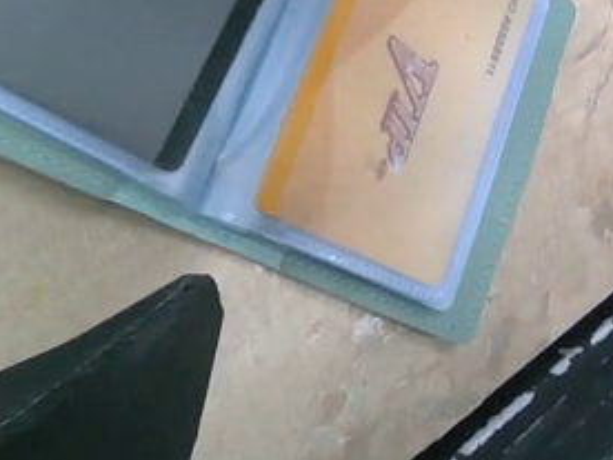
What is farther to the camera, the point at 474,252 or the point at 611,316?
the point at 611,316

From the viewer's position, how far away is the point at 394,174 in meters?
0.206

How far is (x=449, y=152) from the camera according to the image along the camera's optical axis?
0.710 feet

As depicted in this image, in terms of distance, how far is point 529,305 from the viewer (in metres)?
0.248

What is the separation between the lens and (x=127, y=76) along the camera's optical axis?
174 millimetres

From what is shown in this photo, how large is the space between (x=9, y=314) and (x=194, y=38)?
0.064 meters

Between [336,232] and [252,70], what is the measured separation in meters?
0.041

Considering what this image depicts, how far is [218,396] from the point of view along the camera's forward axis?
20.2 centimetres

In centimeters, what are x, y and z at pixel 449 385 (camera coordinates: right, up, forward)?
(3.9, -4.2, 23.5)

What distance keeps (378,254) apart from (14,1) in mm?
95

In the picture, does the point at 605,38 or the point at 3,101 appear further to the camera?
the point at 605,38

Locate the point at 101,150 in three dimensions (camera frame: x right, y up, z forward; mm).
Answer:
(-38, 16, 173)

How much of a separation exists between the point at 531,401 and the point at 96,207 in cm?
13.4

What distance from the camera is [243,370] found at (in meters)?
0.205

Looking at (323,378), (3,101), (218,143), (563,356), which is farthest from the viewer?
(563,356)

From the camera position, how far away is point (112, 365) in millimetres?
109

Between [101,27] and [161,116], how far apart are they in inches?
0.80

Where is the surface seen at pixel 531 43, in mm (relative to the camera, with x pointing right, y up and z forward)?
(64, 53, 237)

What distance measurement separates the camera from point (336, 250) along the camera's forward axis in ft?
0.659

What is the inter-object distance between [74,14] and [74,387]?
0.296ft

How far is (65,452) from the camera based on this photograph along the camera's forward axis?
98mm

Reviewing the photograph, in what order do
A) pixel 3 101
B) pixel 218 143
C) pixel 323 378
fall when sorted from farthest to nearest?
pixel 323 378 > pixel 218 143 > pixel 3 101

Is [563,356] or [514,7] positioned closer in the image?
[514,7]
